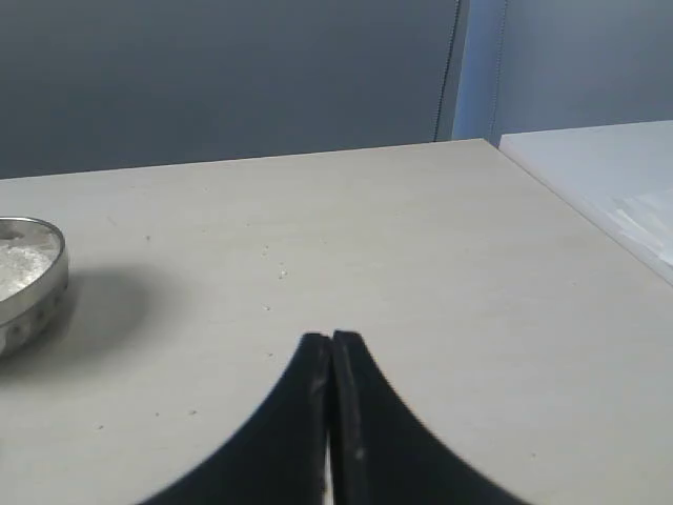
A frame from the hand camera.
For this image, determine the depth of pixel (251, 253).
around 49.4 centimeters

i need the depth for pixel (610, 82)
around 94.4 centimeters

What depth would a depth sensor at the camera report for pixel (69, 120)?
around 82.6 centimeters

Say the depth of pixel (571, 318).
around 40.8 centimeters

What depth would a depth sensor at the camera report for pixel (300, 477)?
around 6.4 centimeters

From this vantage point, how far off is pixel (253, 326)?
around 40.7 centimeters

